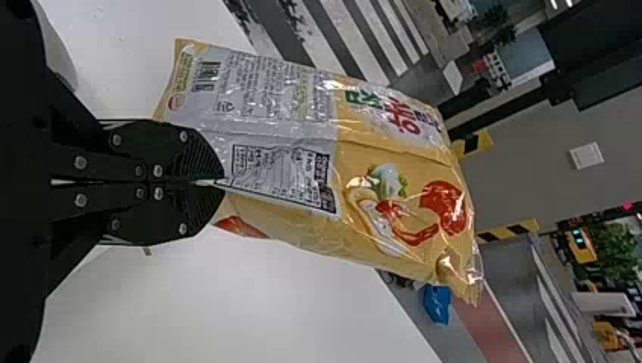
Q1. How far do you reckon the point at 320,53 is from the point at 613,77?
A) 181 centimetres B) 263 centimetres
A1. A

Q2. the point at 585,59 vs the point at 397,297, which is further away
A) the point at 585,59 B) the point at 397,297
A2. B

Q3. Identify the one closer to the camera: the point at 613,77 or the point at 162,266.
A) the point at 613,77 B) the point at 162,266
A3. B

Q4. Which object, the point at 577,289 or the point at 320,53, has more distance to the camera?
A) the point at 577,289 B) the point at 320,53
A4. A

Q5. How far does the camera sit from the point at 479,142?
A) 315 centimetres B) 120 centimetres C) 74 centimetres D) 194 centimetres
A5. D

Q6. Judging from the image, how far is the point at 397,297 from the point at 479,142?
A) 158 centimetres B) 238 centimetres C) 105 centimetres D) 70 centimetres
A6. C

